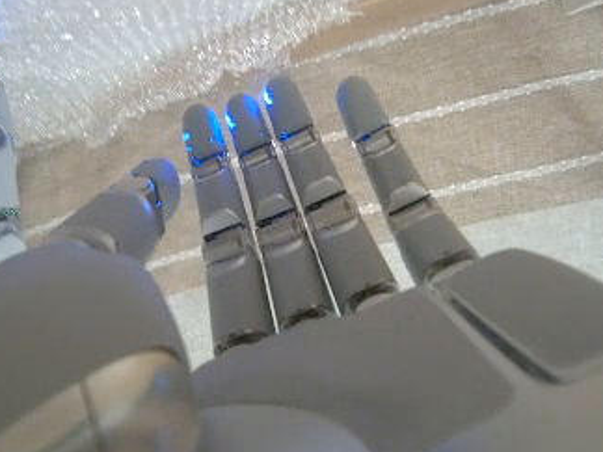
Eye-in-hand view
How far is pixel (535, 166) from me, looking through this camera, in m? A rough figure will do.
0.63m
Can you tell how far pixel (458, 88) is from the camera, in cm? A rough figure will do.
60cm
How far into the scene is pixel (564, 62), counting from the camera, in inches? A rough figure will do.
24in
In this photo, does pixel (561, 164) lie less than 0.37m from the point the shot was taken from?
nope
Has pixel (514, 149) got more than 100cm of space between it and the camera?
nope
